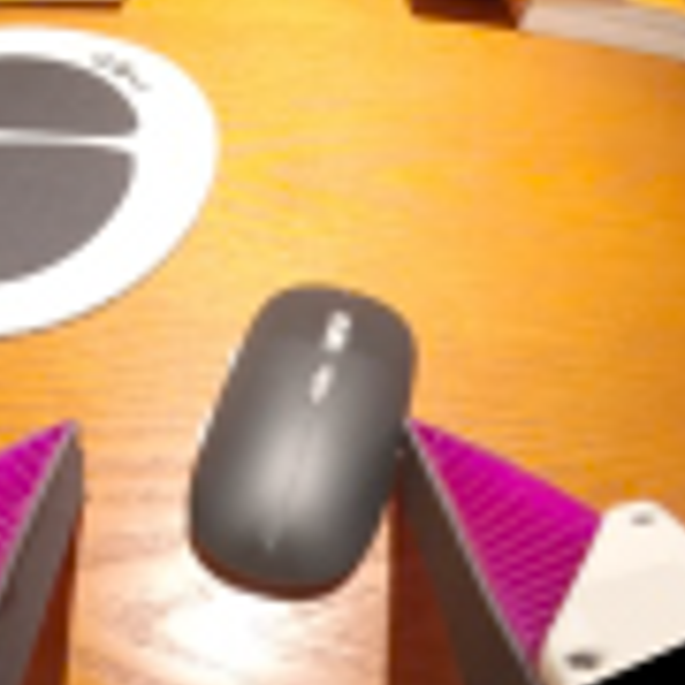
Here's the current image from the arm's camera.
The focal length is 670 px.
Q1. Depth check: which is nearer the camera, the spot at (216,178) or the spot at (11,430)?
A1. spot at (11,430)

Q2. Please compute the straight-line distance between the spot at (178,346) and the spot at (95,3). (Unit: inches) Round it. Just the number.
A2. 10

Q3. How far does the camera sit from the spot at (95,3) (inches)? Round it. Just the number.
A3. 14

